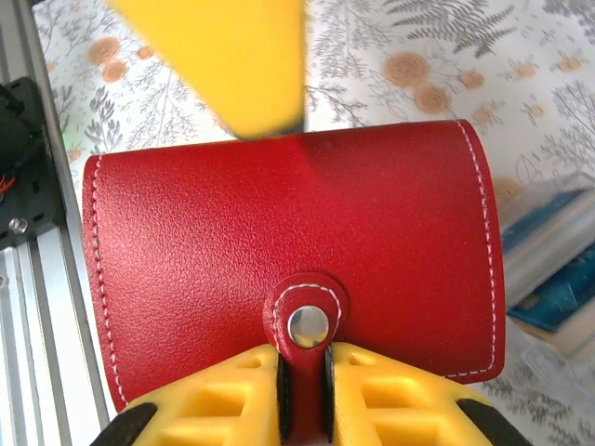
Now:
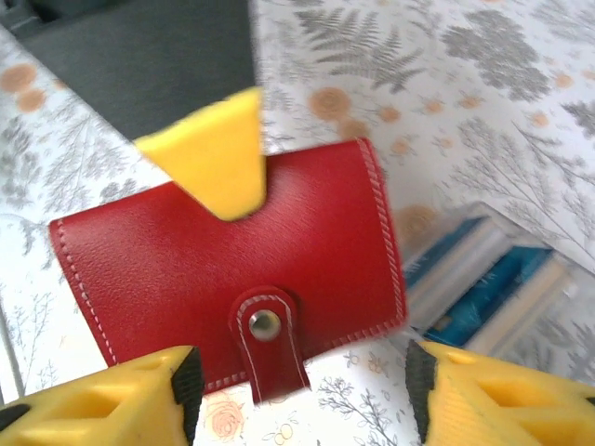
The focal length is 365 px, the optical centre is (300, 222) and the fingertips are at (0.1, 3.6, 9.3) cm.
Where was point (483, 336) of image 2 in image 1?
[580, 320]
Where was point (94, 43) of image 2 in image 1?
out of view
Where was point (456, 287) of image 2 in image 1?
[546, 265]
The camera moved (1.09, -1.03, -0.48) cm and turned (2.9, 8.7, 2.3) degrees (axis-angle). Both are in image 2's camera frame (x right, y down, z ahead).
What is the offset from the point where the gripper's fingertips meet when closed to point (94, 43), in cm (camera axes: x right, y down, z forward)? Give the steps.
Match in image 1: out of view, so can't triangulate
Depth by eye ~ 8.1 cm
Right of the camera = (x - centre x) * depth / focal length = (94 - 300) * 8.1 / 365 = -4.6 cm
Down from the camera = (y - centre y) * depth / focal length = (43 - 222) * 8.1 / 365 = -4.0 cm
From the fingertips = (right, down, depth) - fingertips = (-4.6, -4.0, 8.1) - (0.1, 3.6, 9.3) = (-4.7, -7.6, -1.2) cm
Between the fingers? no
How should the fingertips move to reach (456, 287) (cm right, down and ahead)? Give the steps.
Match in image 1: (546, 265)
Lens distortion: small, but there's too little parallax to triangulate reliably
Depth by eye ~ 21.3 cm
Right of the camera = (x - centre x) * depth / focal length = (456 - 300) * 21.3 / 365 = 9.1 cm
Down from the camera = (y - centre y) * depth / focal length = (287 - 222) * 21.3 / 365 = 3.8 cm
From the fingertips = (right, down, depth) - fingertips = (9.1, 3.8, 21.3) - (0.1, 3.6, 9.3) = (9.0, 0.2, 12.0) cm
Between the fingers? no
